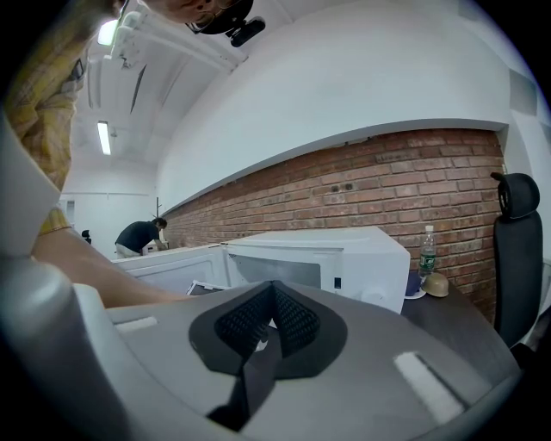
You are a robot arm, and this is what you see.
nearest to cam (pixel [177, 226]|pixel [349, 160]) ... pixel [349, 160]
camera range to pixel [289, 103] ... 60 cm
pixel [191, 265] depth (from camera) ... 30 cm
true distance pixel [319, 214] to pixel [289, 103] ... 66 cm
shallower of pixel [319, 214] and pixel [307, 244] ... pixel [307, 244]
